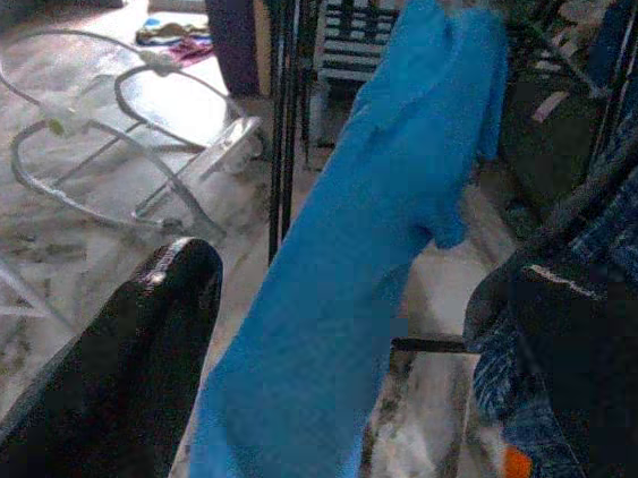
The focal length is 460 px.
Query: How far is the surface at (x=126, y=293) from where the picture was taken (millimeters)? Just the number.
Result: 75
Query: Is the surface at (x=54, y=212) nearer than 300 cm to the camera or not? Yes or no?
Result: yes
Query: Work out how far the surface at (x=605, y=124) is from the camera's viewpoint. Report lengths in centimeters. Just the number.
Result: 75.5
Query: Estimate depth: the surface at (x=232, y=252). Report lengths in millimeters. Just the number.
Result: 1113
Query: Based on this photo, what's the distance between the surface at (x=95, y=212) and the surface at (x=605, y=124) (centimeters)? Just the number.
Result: 112.8
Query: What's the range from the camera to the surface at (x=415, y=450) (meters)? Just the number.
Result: 0.806
